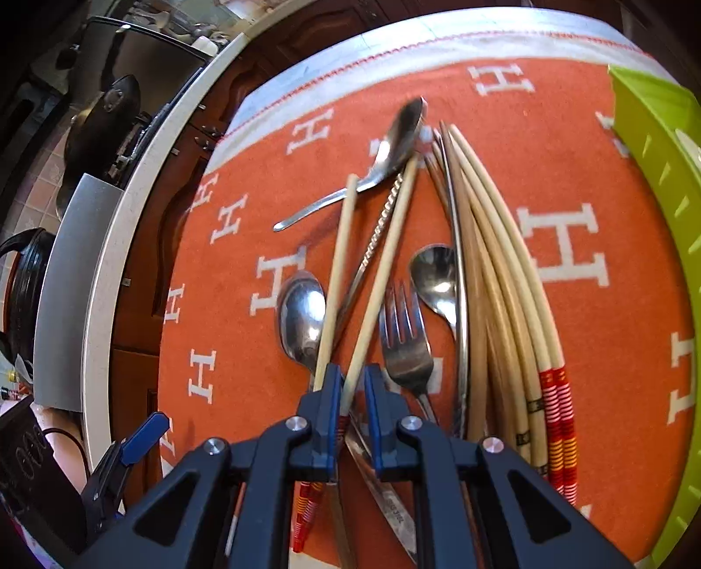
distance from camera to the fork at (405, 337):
4.4 in
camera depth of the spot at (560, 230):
3.9 in
